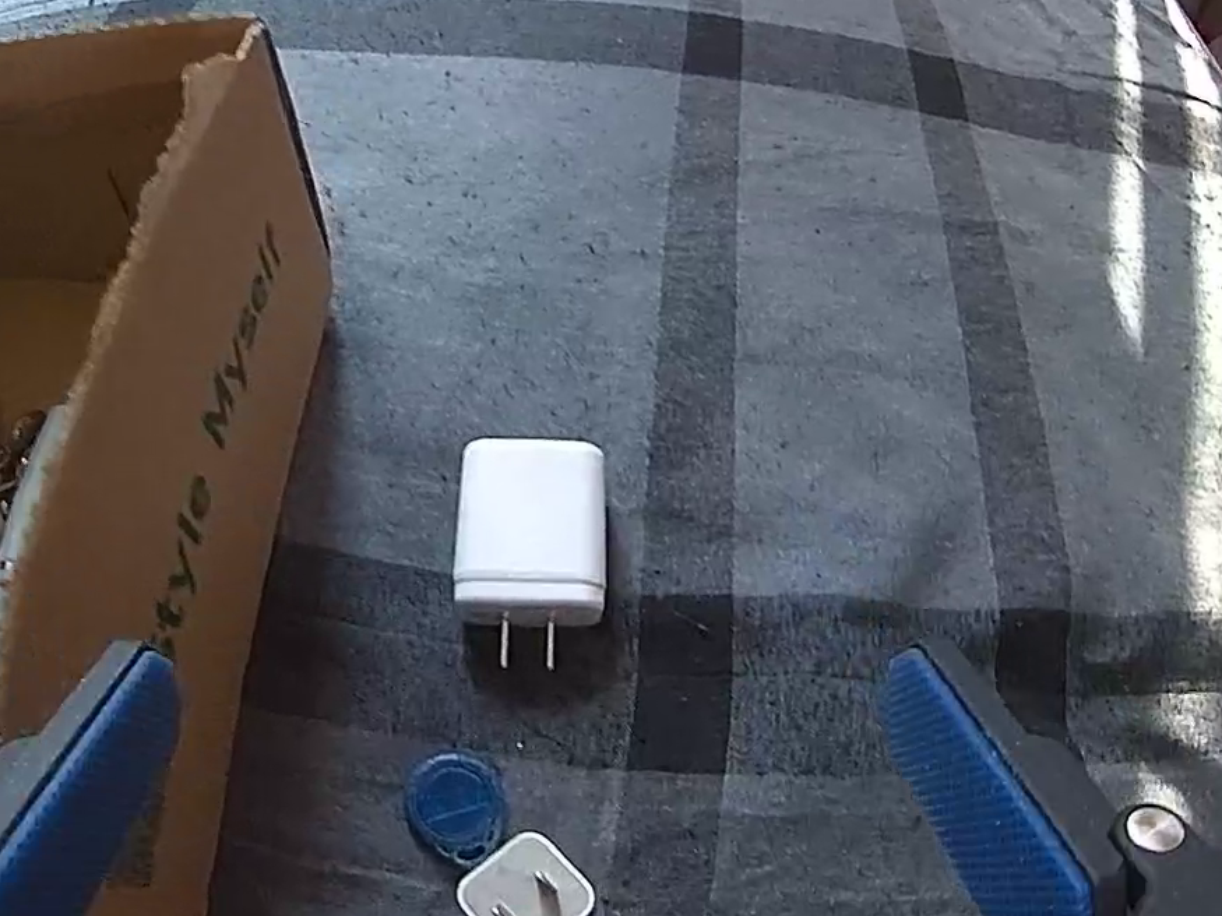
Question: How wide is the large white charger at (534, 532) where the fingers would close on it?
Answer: 1.7 inches

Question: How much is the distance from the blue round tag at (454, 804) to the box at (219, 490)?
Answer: 4.1 inches

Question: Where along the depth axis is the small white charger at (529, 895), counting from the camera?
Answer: 7.2 inches

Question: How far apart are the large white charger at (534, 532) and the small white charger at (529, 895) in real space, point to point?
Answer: 3.9 inches

